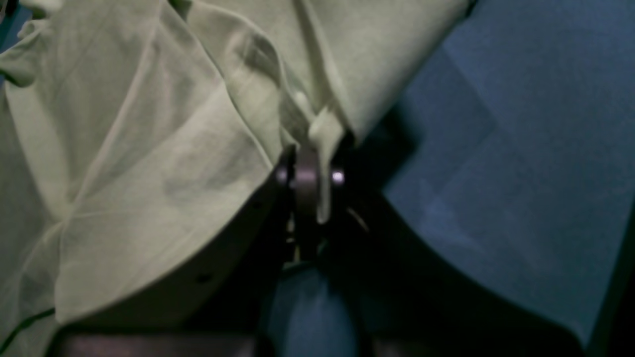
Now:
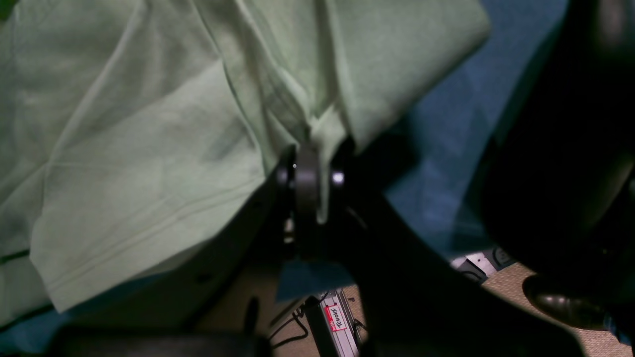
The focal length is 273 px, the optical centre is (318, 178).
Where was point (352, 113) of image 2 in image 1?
moved
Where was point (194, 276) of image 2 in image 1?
on the gripper
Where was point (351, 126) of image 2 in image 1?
moved
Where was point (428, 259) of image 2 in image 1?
on the gripper
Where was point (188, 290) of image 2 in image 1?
on the gripper
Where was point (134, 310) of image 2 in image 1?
on the gripper
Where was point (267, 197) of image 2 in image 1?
on the gripper
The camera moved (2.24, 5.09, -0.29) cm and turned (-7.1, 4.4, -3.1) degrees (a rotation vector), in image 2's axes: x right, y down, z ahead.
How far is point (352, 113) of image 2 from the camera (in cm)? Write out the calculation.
Same point in image 1: it moved, so can't triangulate
Depth by eye ≈ 9.8 cm
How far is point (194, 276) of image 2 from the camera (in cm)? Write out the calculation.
Same point in image 1: it moves with the camera, so can't triangulate
Depth by eye ≈ 5.6 cm
